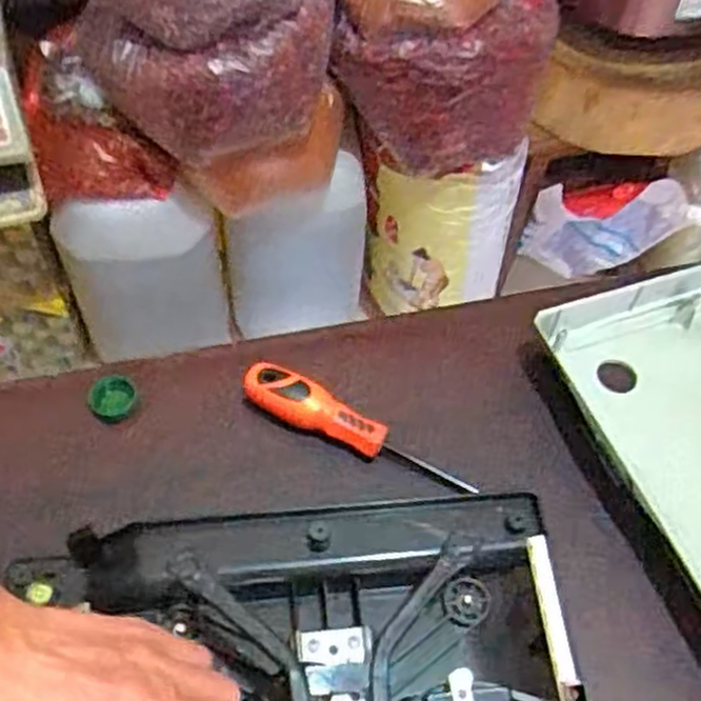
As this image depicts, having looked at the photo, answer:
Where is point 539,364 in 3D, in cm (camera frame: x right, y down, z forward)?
(13.9, 1.1, 59.7)

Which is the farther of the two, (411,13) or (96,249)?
(96,249)

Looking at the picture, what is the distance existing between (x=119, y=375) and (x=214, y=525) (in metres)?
0.15

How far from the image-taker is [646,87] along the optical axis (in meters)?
1.26

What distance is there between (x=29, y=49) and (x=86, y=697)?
103.6 centimetres

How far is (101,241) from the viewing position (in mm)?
1181

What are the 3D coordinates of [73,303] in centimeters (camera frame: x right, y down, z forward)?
(-44.3, -7.4, 131.4)

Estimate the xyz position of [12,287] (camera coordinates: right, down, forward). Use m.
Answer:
(-0.518, -0.095, 1.264)

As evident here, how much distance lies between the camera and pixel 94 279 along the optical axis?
1239 millimetres

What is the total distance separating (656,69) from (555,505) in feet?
3.13

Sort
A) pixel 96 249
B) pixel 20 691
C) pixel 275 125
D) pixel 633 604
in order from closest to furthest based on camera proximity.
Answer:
1. pixel 20 691
2. pixel 633 604
3. pixel 275 125
4. pixel 96 249

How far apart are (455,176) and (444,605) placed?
2.618 ft

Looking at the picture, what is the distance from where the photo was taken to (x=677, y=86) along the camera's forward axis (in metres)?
1.26

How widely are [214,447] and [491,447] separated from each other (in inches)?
7.85

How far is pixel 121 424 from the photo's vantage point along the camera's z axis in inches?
22.06

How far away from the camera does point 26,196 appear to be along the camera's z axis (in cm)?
106.5

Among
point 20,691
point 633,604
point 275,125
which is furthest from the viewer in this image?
point 275,125

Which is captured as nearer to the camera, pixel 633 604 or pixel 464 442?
pixel 633 604

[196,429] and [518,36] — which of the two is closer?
[196,429]

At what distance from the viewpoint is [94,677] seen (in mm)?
349

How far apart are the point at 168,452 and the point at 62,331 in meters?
0.88

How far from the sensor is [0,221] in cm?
107.1

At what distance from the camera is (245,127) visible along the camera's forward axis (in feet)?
3.43
